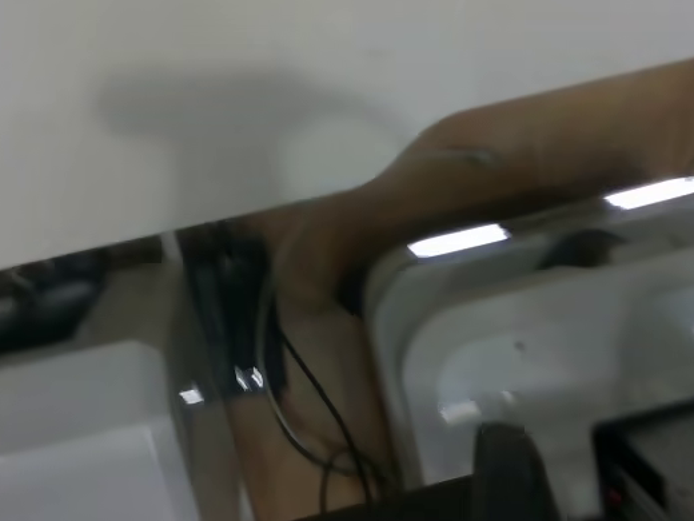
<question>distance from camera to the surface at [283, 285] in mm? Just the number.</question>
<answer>483</answer>
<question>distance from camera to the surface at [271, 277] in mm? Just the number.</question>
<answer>480</answer>
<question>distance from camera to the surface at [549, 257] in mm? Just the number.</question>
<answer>454</answer>
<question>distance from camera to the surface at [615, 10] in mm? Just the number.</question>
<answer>406</answer>
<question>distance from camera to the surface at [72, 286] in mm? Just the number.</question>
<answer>434</answer>
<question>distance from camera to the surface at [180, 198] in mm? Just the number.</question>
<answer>397</answer>
